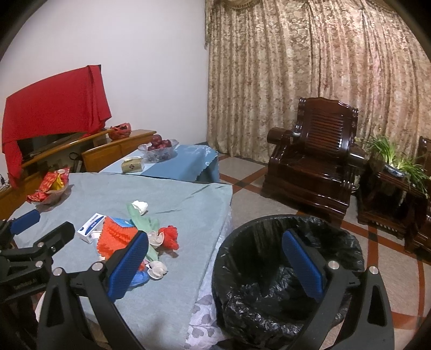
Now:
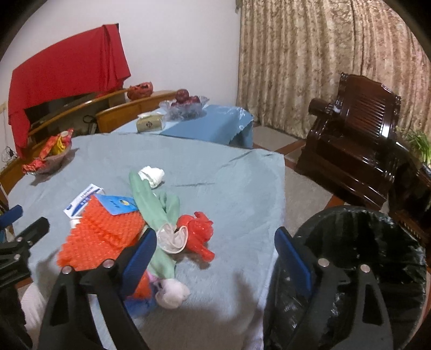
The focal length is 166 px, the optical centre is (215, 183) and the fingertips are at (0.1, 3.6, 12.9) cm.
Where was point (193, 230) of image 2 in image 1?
[167, 234]
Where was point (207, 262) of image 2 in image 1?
[176, 254]
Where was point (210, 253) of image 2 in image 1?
[176, 244]
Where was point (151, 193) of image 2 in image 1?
[141, 217]
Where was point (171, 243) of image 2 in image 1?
[155, 240]
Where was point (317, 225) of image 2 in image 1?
[246, 229]
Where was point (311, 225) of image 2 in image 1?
[241, 229]
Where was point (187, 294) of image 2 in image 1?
[165, 269]
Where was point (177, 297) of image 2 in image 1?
[160, 269]
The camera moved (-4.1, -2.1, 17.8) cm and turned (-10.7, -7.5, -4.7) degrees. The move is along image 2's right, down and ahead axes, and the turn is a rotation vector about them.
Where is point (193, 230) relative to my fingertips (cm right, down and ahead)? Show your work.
Same point in image 1: (167, 234)
Lens distortion: too large to triangulate
Depth ~ 19.9 cm
Right of the camera ~ -2.7 cm
Down from the camera ~ 5.8 cm
Offset = (right, down, depth) - fingertips = (-2.7, 5.8, 19.9) - (0.1, 3.6, 12.9) = (-2.8, 2.2, 7.0) cm
Would the fingertips close on that exact spot? no
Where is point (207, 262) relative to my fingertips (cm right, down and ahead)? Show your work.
Same point in image 1: (176, 254)
Lens distortion: small
With the camera's turn undone = (176, 254) rotated by (10.7, 7.5, 4.7) degrees = (196, 216)
Parallax in y = 216 - 262 = -46 px
Pixels from centre = 216 - 183 = 33 px
Depth = (focal length * move down - pixels from centre * move ahead) / parallax = (166 * (-2.1) - 33 * 17.8) / (-46) = (-348.6 - 587.4) / (-46) = -936 / (-46) = 20.3 cm
Right of the camera ~ -1.1 cm
Down from the camera ~ 10.5 cm
Offset = (right, down, depth) - fingertips = (-1.1, 10.5, 20.3) - (0.1, 3.6, 12.9) = (-1.2, 6.9, 7.4) cm
Would the fingertips close on that exact spot? no
